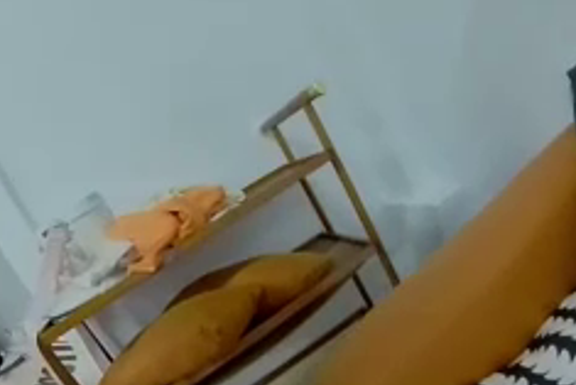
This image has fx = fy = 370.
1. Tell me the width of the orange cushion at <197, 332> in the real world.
127 millimeters
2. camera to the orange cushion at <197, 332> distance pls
624 millimeters
